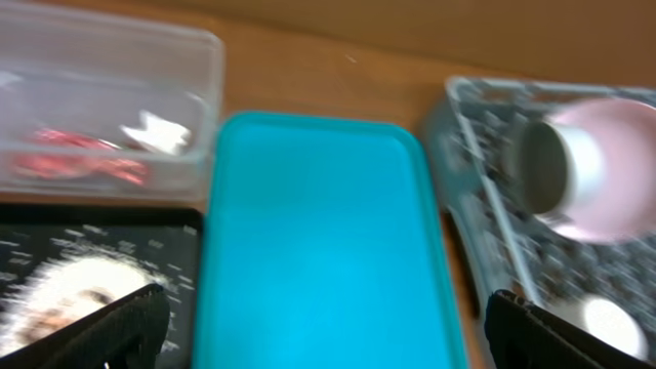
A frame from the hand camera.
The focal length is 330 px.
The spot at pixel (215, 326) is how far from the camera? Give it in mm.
357

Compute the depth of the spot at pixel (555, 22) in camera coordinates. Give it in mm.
587

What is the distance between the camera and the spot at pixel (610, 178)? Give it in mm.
430

